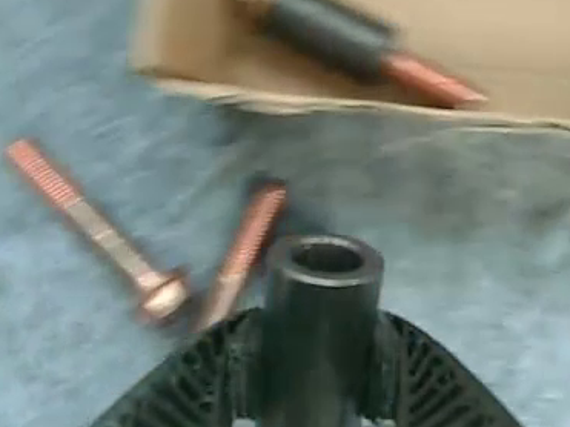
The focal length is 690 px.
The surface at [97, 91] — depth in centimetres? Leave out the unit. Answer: 22.2
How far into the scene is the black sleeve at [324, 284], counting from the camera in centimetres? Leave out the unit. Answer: 10.8
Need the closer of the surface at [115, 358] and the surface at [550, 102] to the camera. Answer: surface at [550, 102]
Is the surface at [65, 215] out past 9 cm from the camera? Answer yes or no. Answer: Yes
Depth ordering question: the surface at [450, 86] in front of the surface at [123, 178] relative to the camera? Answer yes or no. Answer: Yes
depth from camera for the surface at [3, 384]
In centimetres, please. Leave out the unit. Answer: 23.3
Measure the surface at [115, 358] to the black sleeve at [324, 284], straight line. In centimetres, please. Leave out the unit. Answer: 13.4
